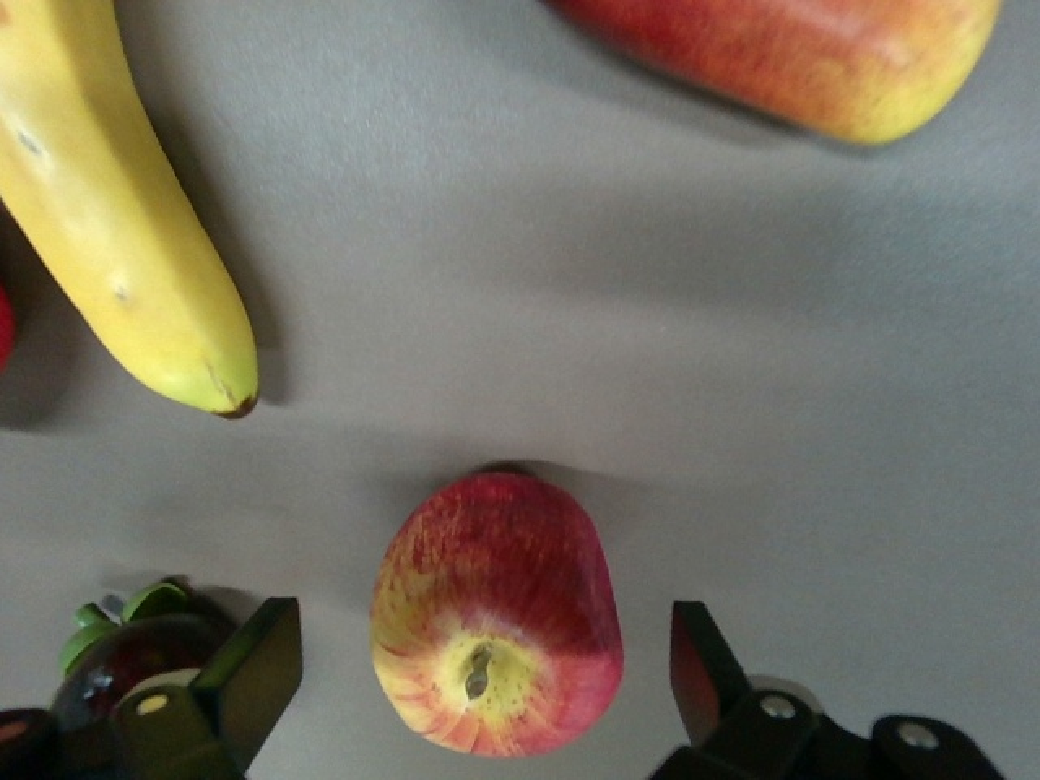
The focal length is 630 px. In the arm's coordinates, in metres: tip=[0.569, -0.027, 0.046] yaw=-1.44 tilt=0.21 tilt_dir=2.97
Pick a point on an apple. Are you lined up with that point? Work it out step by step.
Apple: pixel (496, 615)
Spot straight below the gripper: (485, 635)
Error right in the image ≈ 0.004 m
Error up in the image ≈ 0.014 m
Image right, in the arm's axes = (cos(yaw), sin(yaw)) = (cos(-1.44), sin(-1.44)) = (0.130, -0.991)
Image up, in the arm's axes = (-sin(yaw), cos(yaw)) = (0.991, 0.130)
Move = error right × image right + error up × image up = 0.004 × (0.130, -0.991) + 0.014 × (0.991, 0.130) = (0.014, -0.002) m
Target = tip + move = (0.569, -0.027) + (0.014, -0.002) = (0.583, -0.029) m
Distance to move = √(0.014² + (-0.002)²) = 0.014 m
Lined up (within 0.02 m)? 0.014 < 0.02, so yes
